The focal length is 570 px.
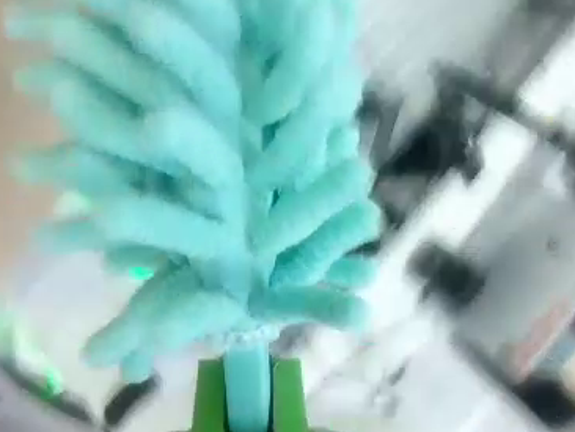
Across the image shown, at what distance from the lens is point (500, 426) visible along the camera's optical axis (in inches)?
29.24

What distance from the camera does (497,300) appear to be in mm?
1025

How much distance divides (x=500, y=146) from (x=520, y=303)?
1.024 ft

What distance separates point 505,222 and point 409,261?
1.106ft

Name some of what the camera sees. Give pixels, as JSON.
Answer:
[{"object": "duster", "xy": [208, 101]}]

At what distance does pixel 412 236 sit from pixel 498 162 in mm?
233

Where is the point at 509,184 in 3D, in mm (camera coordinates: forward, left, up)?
(972, -399, 60)

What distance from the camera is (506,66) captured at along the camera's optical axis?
2.769 feet

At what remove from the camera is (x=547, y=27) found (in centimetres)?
84.1

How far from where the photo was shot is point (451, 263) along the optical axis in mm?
871

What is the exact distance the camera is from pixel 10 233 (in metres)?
0.310

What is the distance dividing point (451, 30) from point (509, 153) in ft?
0.921

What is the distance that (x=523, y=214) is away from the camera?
3.637 ft

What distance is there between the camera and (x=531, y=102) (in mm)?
868

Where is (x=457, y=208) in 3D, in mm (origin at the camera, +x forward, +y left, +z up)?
(858, -264, 14)
